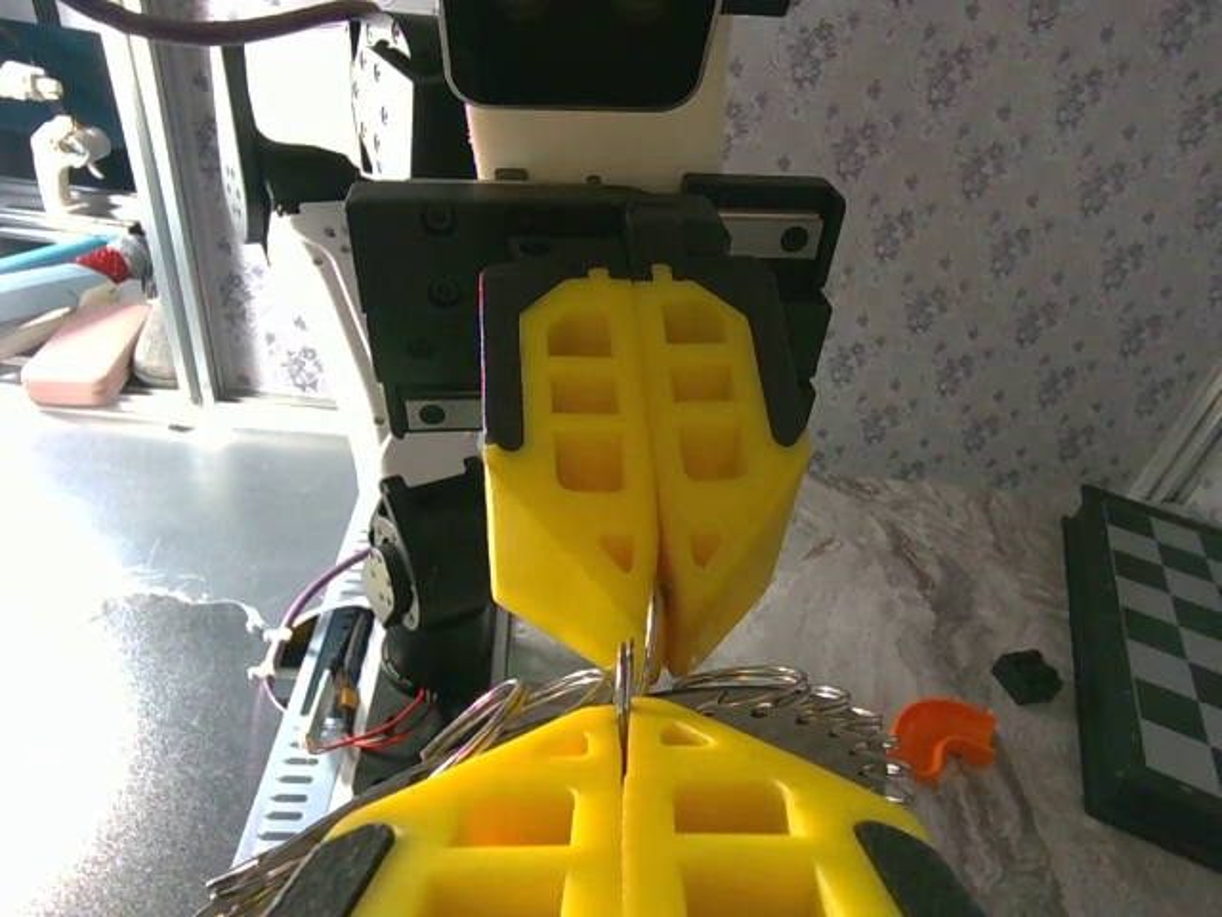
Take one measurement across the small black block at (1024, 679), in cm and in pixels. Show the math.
Real span: about 3.5 cm
Edges: (1008, 693), (1044, 662)
Span in pixels = sqrt((1044 - 1008)^2 + (693 - 662)^2) = 48 px
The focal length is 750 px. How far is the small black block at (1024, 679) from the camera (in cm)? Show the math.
Depth = focal length * real span / span in pixels = 750 * 3.5 / 48 = 54.7 cm
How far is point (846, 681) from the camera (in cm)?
52.4
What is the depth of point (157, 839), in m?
0.375
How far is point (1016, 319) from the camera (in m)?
0.722
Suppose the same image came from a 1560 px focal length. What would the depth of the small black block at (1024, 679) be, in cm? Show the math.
Depth = focal length * real span / span in pixels = 1560 * 3.5 / 48 = 113.8 cm
